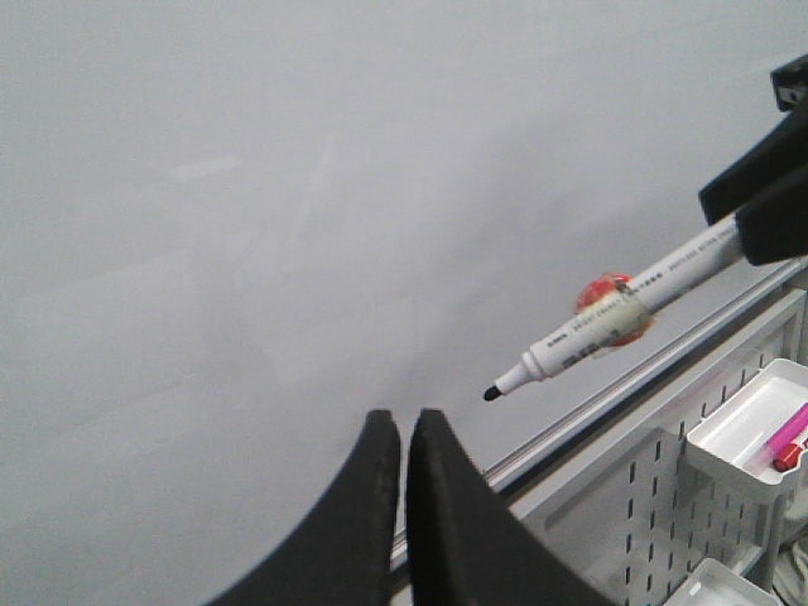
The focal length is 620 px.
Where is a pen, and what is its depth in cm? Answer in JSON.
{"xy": [626, 308], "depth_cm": 23.1}
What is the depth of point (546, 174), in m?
0.361
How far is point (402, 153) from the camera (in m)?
0.292
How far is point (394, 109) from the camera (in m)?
0.283
